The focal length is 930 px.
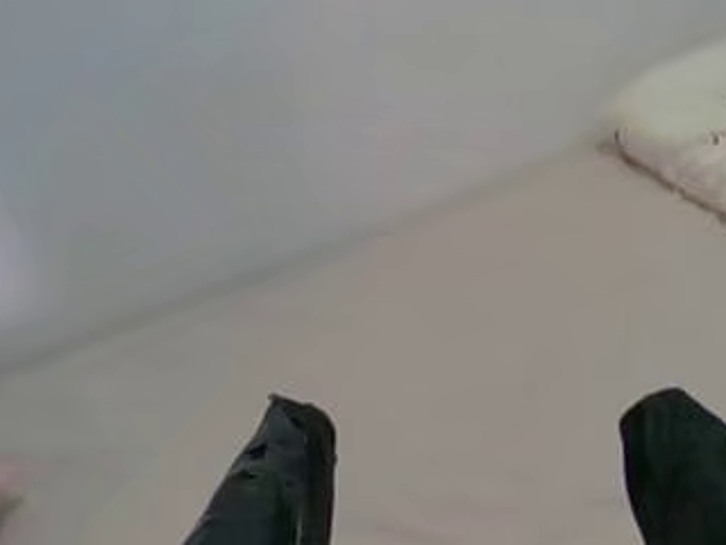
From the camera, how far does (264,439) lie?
0.305 feet

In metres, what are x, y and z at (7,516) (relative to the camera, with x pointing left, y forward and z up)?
(0.359, 0.931, -0.248)

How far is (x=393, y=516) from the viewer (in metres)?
0.75

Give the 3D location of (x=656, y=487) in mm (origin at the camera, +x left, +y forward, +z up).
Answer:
(-30, 92, -22)

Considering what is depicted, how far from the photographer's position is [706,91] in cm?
111.3

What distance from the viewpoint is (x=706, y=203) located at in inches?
39.39

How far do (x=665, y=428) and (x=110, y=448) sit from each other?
94.2cm

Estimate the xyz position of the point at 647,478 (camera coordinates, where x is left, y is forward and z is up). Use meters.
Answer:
(-0.029, 0.094, -0.021)

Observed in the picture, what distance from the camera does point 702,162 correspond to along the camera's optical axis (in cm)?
100.1

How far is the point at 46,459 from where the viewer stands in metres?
1.00

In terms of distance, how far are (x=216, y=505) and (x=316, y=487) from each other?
0.043 ft

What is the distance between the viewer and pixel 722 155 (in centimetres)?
98.4

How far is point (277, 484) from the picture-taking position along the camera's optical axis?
3.31 inches

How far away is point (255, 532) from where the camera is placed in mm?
76
